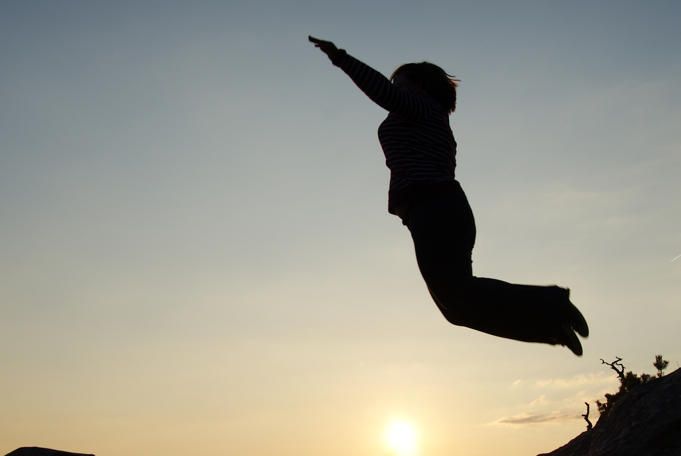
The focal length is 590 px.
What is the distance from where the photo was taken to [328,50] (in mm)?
3892

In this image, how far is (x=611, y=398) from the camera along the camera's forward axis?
18.9ft

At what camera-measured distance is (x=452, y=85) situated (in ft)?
15.1

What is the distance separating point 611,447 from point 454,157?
2333 mm

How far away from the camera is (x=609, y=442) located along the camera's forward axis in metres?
4.34

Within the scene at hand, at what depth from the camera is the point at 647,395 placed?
4.55 metres

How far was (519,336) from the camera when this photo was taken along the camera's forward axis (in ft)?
12.3

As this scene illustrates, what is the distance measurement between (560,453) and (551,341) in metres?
2.03

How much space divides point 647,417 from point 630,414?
242 millimetres

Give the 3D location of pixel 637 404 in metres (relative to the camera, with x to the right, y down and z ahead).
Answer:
(2.23, 1.32, 4.53)

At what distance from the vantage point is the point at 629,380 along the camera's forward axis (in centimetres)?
579

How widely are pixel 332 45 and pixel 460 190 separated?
1258 mm

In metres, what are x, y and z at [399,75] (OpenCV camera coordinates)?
(0.44, -1.15, 4.59)

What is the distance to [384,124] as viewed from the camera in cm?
423

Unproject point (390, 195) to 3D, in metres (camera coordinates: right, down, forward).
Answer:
(0.33, -0.22, 4.03)

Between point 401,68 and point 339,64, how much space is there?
0.92m

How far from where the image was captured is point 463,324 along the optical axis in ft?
12.5
